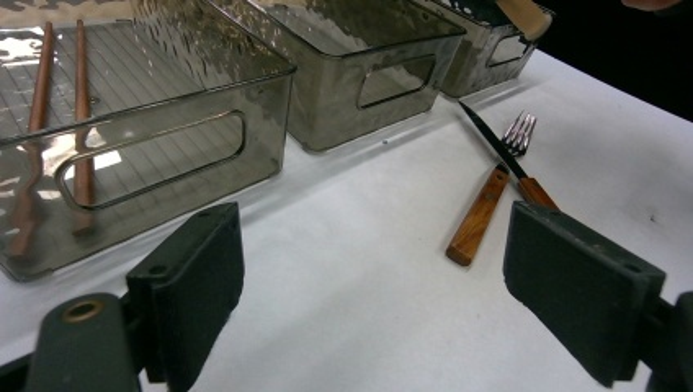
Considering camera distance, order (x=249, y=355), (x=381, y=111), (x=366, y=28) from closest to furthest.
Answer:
(x=249, y=355), (x=381, y=111), (x=366, y=28)

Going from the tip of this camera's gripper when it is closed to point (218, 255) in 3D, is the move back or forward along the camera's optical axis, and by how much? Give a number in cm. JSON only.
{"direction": "back", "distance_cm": 3.3}

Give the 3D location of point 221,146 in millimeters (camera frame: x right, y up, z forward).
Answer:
(-65, 26, 187)

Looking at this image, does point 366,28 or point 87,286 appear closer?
point 87,286

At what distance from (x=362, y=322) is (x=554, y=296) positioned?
0.113 metres

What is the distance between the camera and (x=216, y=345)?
158 mm

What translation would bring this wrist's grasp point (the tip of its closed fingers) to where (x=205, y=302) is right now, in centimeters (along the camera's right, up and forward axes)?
(-4.0, -1.6, -4.0)

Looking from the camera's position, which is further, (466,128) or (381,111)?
(466,128)

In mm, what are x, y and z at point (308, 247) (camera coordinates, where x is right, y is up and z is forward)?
(-21, -30, 204)

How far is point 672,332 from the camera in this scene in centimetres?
6.0

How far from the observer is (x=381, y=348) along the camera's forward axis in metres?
0.171

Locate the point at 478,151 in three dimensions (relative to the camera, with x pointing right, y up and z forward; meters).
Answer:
(0.117, 0.039, 0.310)

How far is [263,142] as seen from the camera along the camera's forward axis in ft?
0.685

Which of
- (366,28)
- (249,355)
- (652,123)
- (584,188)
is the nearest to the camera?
(249,355)

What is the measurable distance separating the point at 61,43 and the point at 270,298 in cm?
29.8

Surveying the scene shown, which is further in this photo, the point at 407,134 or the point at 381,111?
the point at 407,134

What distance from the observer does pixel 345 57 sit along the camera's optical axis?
213mm

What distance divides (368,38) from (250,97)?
237 mm

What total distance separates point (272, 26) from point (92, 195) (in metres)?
0.148

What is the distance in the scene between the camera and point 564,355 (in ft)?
0.614

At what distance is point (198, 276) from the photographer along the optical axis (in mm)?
70

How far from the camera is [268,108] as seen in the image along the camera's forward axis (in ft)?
0.635

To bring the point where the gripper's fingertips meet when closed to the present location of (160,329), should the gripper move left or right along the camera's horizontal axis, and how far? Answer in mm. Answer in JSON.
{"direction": "left", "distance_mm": 43}

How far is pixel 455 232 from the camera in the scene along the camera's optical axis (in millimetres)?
235

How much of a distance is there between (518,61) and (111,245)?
432mm

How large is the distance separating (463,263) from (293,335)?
11.1cm

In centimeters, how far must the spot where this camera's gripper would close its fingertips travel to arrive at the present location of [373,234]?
10.9
